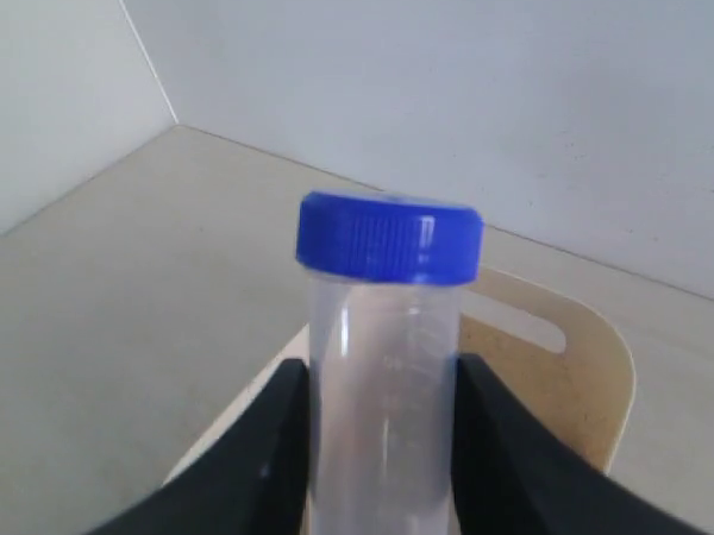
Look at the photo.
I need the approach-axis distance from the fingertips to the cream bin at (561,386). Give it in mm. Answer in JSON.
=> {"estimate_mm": 228}
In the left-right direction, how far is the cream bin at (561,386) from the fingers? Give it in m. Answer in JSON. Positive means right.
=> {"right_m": 0.123}
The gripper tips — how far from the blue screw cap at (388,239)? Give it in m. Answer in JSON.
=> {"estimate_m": 0.041}
